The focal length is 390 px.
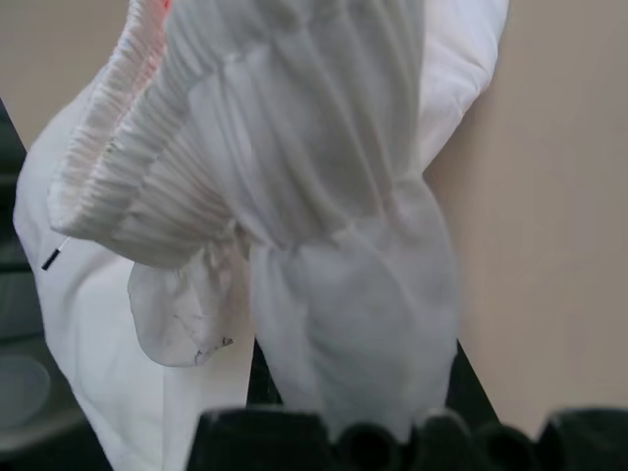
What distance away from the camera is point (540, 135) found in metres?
0.24

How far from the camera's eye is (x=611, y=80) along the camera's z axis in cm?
25.6

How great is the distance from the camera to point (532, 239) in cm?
22.5

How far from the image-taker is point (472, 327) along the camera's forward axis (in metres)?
0.21

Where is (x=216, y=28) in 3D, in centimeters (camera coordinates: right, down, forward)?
(-2.7, -6.0, 11.2)

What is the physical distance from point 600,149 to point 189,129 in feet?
0.82

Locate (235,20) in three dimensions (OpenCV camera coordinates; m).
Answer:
(-0.021, -0.061, 0.109)

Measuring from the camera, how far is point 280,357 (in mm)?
103

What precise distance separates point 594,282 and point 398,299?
0.18 m

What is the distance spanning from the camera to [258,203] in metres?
0.12

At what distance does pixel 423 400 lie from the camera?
9.3cm

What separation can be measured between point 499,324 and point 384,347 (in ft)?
0.46

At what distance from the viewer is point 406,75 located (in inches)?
4.44

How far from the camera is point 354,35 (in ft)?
0.34

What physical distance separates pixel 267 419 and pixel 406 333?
0.191 ft

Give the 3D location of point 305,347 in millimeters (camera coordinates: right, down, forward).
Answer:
(-1, 31, 106)

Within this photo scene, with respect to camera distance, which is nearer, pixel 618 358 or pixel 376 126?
pixel 376 126

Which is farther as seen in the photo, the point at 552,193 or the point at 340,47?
the point at 552,193

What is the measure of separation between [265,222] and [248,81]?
41 mm

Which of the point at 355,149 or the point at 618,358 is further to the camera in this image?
the point at 618,358

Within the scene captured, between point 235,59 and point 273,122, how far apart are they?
0.02m
